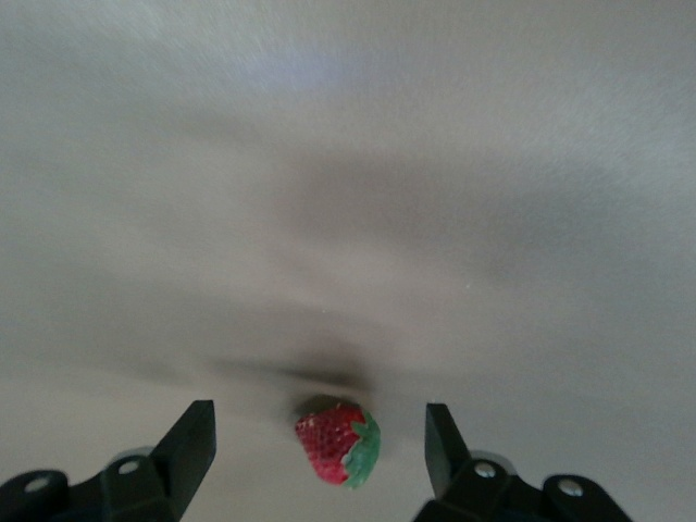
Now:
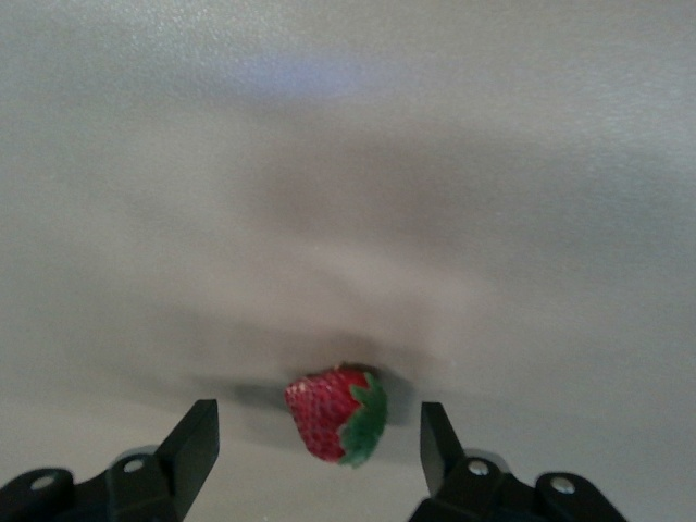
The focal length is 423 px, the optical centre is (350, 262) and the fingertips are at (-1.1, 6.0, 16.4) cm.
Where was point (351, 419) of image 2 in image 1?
[353, 450]
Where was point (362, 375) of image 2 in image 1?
[360, 412]
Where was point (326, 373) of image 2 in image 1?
[330, 410]
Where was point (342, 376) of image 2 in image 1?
[344, 414]
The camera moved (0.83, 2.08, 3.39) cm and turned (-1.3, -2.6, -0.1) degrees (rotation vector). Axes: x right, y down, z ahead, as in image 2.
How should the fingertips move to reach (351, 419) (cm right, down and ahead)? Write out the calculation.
In image 1: (353, 450)
Lens distortion: small
Without the rotation = (353, 450) rotated by (1.3, 2.6, 0.1) degrees = (372, 439)
Disparity in x = 372 − 351 = 21 px
Pixels from centre = 372 − 350 = 22 px
Depth = (focal length × move right − pixels from centre × move ahead) ÷ disparity = (423 × 0.83 − 22 × 3.39) ÷ 21 = (351.09 − 74.58) ÷ 21 = 276.51 ÷ 21 = 13.2 cm
Right of the camera = (x − centre x) × depth ÷ focal length = (351 − 350) × 13.2 ÷ 423 = 0.0 cm
Down from the camera = (y − centre y) × depth ÷ focal length = (419 − 262) × 13.2 ÷ 423 = 4.9 cm
From the fingertips = (right, down, depth) − fingertips = (0.0, 4.9, 13.2) − (-1.1, 6.0, 16.4) = (1.1, -1.1, -3.2) cm
Between the fingers? maybe
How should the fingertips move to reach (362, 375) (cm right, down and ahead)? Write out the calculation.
In image 1: (360, 412)
Lens distortion: small
Without the rotation = (360, 412) rotated by (1.3, 2.6, 0.1) degrees = (379, 402)
Disparity in y = 402 − 375 = 27 px
Pixels from centre = 402 − 262 = 140 px
Depth = (focal length × move down − pixels from centre × move ahead) ÷ disparity = (423 × 2.08 − 140 × 3.39) ÷ 27 = (879.84 − 474.6) ÷ 27 = 405.24 ÷ 27 = 15.0 cm
Right of the camera = (x − centre x) × depth ÷ focal length = (362 − 350) × 15.0 ÷ 423 = 0.4 cm
Down from the camera = (y − centre y) × depth ÷ focal length = (375 − 262) × 15.0 ÷ 423 = 4.0 cm
From the fingertips = (right, down, depth) − fingertips = (0.4, 4.0, 15.0) − (-1.1, 6.0, 16.4) = (1.5, -2.0, -1.4) cm
Between the fingers? no
